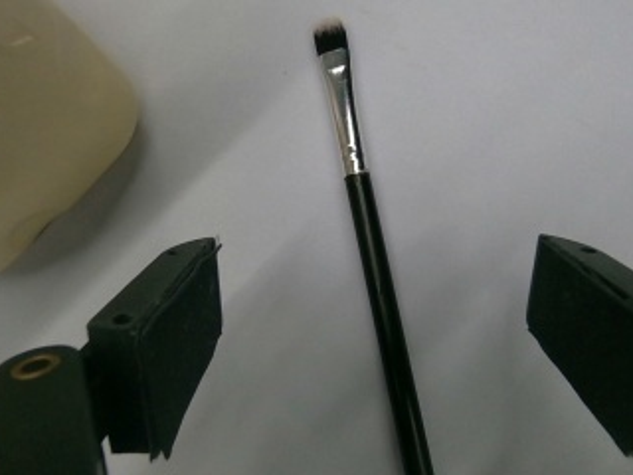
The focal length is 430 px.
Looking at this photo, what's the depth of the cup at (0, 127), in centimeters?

9.4 cm

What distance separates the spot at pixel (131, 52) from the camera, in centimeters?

14.5 cm

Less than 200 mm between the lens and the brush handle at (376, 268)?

Yes

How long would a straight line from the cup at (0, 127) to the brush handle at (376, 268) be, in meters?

0.095 m

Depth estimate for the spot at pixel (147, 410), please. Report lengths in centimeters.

6.7 cm

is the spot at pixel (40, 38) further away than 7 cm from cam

Yes

